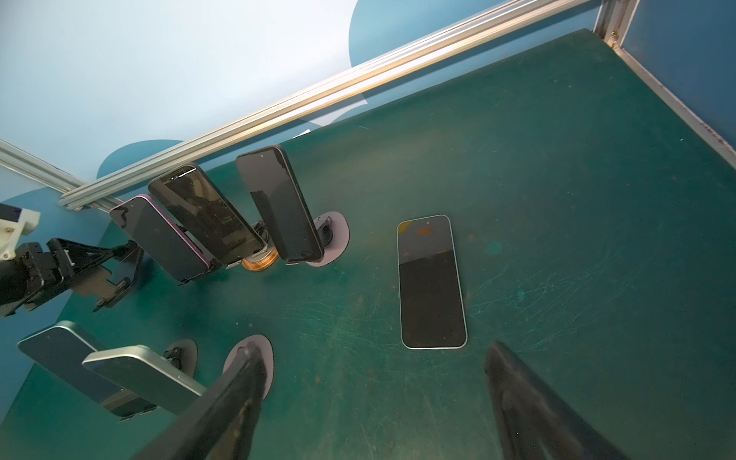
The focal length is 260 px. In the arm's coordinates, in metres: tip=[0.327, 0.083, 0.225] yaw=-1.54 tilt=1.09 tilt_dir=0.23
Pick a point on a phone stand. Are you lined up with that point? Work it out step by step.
Phone stand: at (331, 224)
Going straight down, the gripper lands at: (443, 381)
Gap right in the picture ~ -0.142 m
Gap up in the picture ~ 0.202 m
Picture right, in the arm's axes = (cos(yaw), sin(yaw)) = (cos(-1.54), sin(-1.54)) = (0.031, -1.000)
Picture up, in the arm's axes = (-sin(yaw), cos(yaw)) = (1.000, 0.031)
Move = gap right * picture right + gap up * picture up = -0.142 * (0.031, -1.000) + 0.202 * (1.000, 0.031) = (0.198, 0.148) m
Goal = tip + move = (0.327, 0.083) + (0.198, 0.148) = (0.525, 0.231) m
Distance to move = sqrt(0.198**2 + 0.148**2) = 0.247 m
Lined up (within 0.02 m)? 0.247 >= 0.02, so no
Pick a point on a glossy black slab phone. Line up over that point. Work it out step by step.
Glossy black slab phone: at (185, 190)
Going straight down, the gripper lands at: (443, 381)
Gap right in the picture ~ -0.276 m
Gap up in the picture ~ 0.197 m
Picture right, in the arm's axes = (cos(yaw), sin(yaw)) = (cos(-1.54), sin(-1.54)) = (0.031, -1.000)
Picture up, in the arm's axes = (-sin(yaw), cos(yaw)) = (1.000, 0.031)
Move = gap right * picture right + gap up * picture up = -0.276 * (0.031, -1.000) + 0.197 * (1.000, 0.031) = (0.188, 0.282) m
Goal = tip + move = (0.327, 0.083) + (0.188, 0.282) = (0.515, 0.365) m
Distance to move = sqrt(0.188**2 + 0.282**2) = 0.339 m
Lined up already (within 0.02 m)? 0.339 >= 0.02, so no
